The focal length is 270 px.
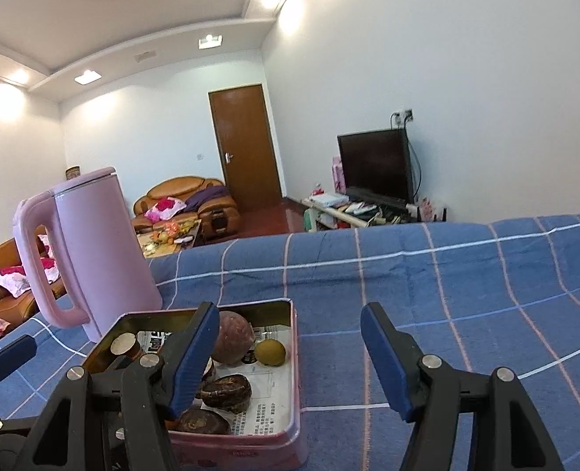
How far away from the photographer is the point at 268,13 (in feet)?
8.71

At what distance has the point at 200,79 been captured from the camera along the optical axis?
11.901ft

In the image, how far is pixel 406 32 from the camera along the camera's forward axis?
1148mm

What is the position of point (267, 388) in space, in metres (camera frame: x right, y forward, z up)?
(-0.018, 0.201, -0.128)

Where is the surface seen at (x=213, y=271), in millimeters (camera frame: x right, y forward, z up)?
(-106, 363, -49)

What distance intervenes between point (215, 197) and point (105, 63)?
2665mm

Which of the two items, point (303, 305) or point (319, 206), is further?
point (319, 206)

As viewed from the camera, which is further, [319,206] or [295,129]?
[295,129]

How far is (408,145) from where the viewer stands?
1363 millimetres

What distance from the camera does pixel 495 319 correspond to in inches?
8.14

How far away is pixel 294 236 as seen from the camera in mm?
364

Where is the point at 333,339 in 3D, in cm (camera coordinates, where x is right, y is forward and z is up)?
(4.2, 25.0, -10.2)

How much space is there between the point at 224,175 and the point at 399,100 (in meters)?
3.15

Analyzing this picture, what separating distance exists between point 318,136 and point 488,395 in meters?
2.90

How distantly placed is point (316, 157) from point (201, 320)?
2982mm

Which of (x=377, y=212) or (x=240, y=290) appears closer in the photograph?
(x=240, y=290)

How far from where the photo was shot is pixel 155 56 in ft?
9.92

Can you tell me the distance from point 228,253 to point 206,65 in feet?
14.49

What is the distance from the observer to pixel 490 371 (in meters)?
0.16

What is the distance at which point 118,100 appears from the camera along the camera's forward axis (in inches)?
129.25

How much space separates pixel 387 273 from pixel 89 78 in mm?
4673

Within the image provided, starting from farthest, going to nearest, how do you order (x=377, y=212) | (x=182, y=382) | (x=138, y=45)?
1. (x=138, y=45)
2. (x=377, y=212)
3. (x=182, y=382)

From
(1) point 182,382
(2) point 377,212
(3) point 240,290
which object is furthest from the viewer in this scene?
(2) point 377,212
